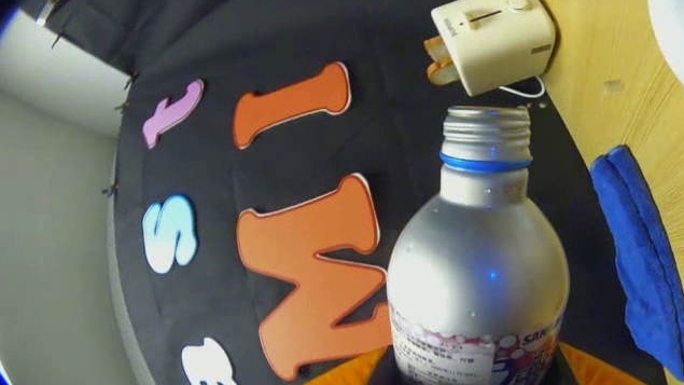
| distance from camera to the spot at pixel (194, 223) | 24.5 inches |
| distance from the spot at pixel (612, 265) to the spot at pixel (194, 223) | 27.2 inches |
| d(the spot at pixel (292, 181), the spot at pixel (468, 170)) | 19.1 inches |
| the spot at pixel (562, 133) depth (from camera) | 16.1 inches |
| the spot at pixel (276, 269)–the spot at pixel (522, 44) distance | 18.6 inches |
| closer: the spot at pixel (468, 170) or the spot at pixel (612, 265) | the spot at pixel (468, 170) |
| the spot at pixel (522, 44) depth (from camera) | 12.4 inches |
